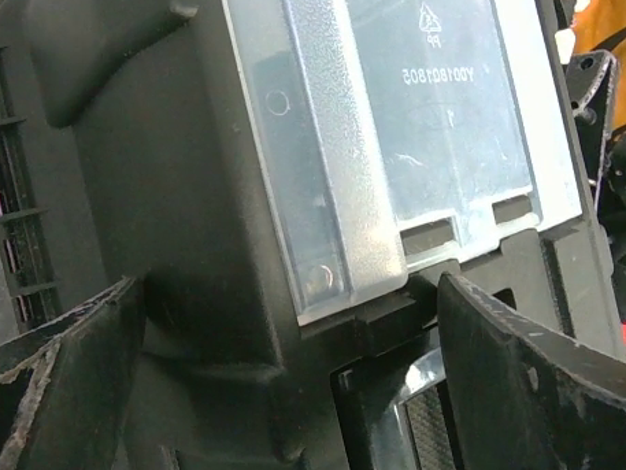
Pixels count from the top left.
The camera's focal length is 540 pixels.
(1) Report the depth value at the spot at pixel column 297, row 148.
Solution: The camera is 0.123 meters from the spot at pixel column 297, row 148.
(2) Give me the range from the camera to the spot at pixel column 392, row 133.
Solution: About 0.142 meters from the camera.
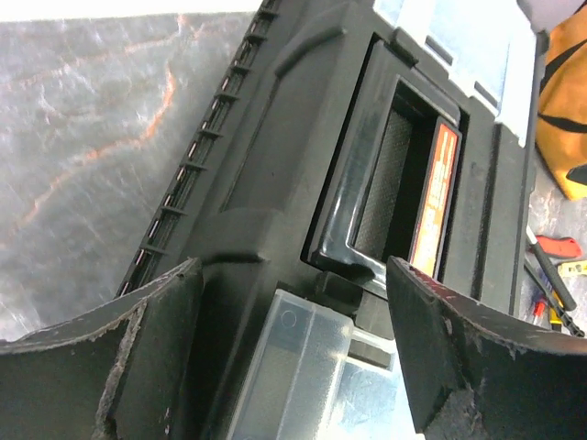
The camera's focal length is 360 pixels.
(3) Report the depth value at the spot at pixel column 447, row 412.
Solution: The camera is 0.088 meters from the spot at pixel column 447, row 412.
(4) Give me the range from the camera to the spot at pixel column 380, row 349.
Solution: About 0.155 meters from the camera.
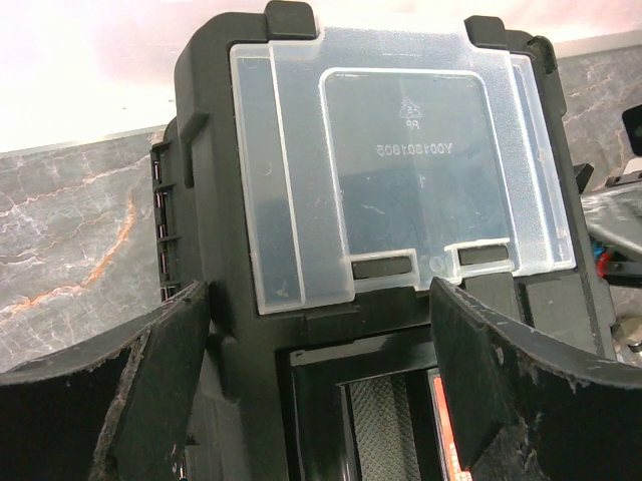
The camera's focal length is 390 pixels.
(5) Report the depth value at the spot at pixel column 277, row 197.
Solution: The camera is 0.135 meters from the spot at pixel column 277, row 197.
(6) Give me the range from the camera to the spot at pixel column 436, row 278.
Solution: About 0.145 meters from the camera.
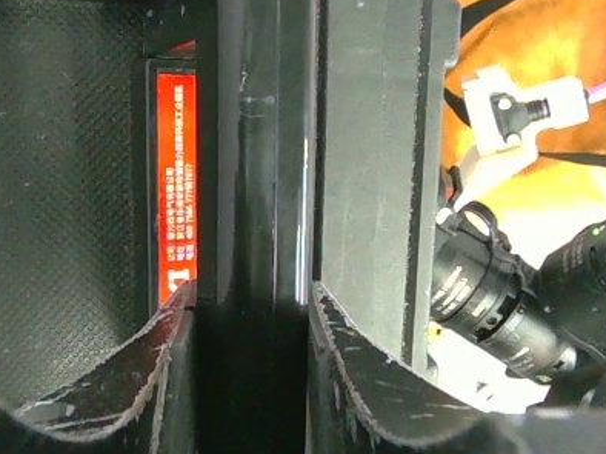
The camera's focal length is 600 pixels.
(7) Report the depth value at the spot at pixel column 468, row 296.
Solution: The camera is 0.341 meters from the spot at pixel column 468, row 296.
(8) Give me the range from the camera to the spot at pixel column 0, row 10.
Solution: About 0.164 meters from the camera.
